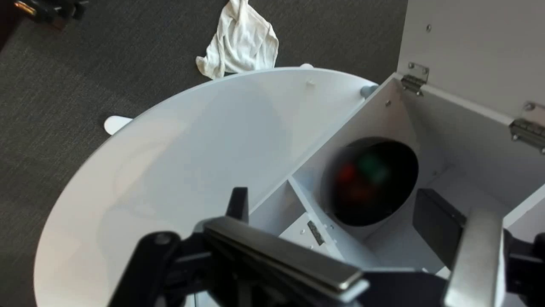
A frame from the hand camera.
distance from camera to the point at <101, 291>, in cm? Around 65 cm.
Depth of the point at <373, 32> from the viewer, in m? 1.39 m from the camera.
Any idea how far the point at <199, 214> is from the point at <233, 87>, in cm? Roughly 27 cm in a straight line.
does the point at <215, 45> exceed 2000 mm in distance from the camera No
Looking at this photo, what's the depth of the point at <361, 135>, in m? That's 0.56 m.
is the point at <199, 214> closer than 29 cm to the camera No
